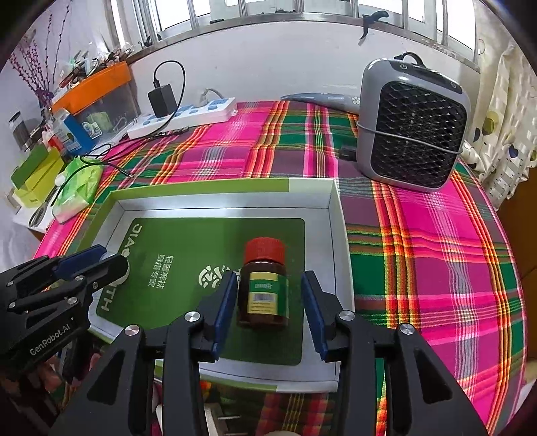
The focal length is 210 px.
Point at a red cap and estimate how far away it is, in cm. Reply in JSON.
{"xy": [260, 249], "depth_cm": 12.9}
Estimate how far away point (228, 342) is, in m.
0.120
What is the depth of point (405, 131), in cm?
13.8
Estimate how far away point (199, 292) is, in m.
0.144
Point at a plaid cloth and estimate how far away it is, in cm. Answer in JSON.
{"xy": [433, 262], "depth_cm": 13.4}
